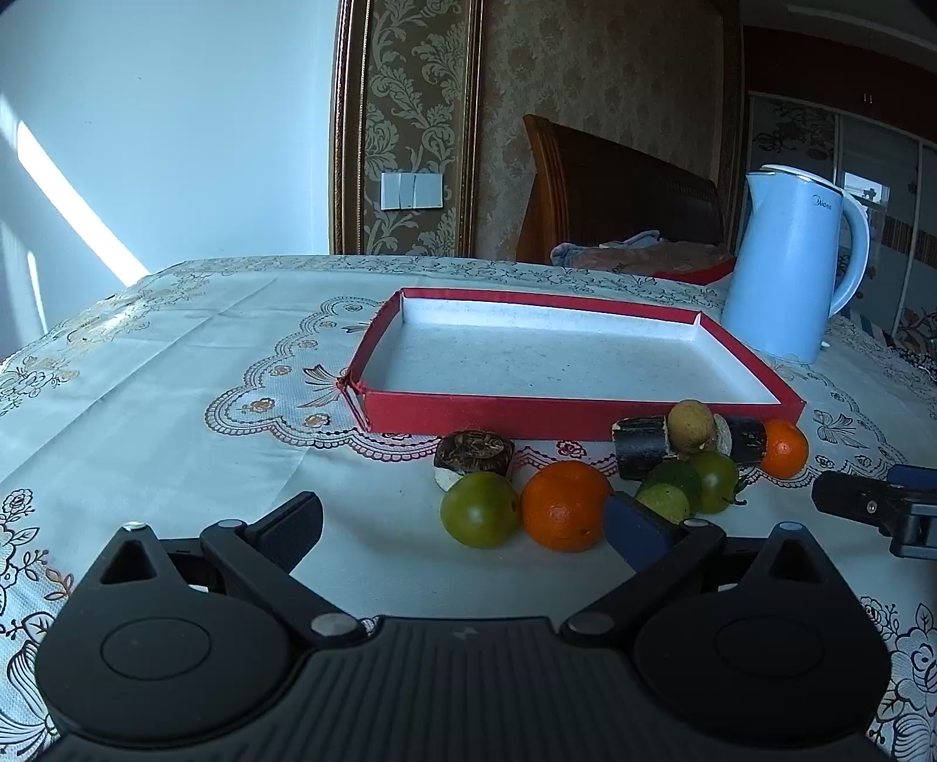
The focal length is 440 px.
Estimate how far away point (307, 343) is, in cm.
37.3
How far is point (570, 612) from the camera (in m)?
0.157
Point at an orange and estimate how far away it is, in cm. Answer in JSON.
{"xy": [564, 498], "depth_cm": 18.0}
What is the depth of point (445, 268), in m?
0.637
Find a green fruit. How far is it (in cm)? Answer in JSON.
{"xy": [479, 512], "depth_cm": 17.8}
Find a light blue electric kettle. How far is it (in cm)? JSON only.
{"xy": [782, 300], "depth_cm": 41.5}
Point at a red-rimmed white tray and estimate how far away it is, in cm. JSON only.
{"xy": [444, 361], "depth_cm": 35.2}
